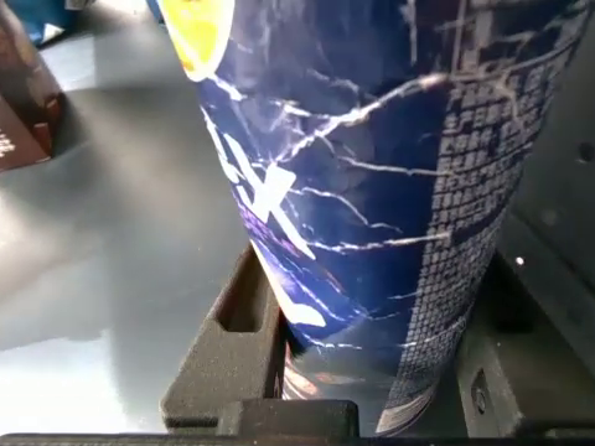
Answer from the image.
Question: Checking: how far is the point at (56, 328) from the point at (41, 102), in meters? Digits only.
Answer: 0.171

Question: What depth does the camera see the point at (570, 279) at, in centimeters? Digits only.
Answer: 12.6

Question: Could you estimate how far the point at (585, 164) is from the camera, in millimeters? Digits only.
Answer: 102

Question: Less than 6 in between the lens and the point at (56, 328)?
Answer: No

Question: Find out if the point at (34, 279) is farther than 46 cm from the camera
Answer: No

